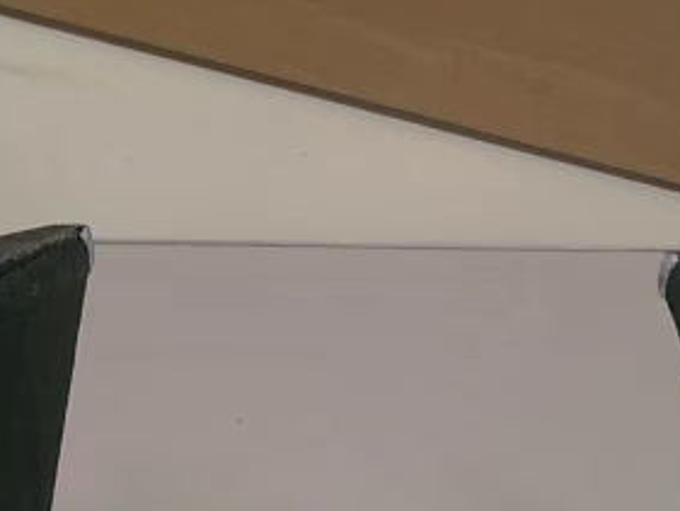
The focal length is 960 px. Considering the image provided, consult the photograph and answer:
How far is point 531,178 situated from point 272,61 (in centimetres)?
8.2

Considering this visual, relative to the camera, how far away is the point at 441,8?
0.250 metres

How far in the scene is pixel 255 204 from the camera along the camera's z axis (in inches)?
9.76

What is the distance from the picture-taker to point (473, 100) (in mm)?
264

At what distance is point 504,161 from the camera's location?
0.271 meters

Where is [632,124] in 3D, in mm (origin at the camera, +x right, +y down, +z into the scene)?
(77, -35, 252)

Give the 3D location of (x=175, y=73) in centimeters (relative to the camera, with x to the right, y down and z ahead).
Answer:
(-5.0, -5.5, 28.7)

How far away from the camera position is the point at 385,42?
0.263 meters

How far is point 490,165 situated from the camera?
269mm

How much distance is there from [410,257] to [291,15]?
80 mm

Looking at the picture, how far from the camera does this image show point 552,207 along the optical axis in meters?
0.259

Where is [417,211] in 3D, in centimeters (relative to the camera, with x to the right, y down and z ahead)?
(2.1, -1.2, 25.3)

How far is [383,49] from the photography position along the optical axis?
0.865ft

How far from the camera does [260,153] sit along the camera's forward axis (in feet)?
0.865
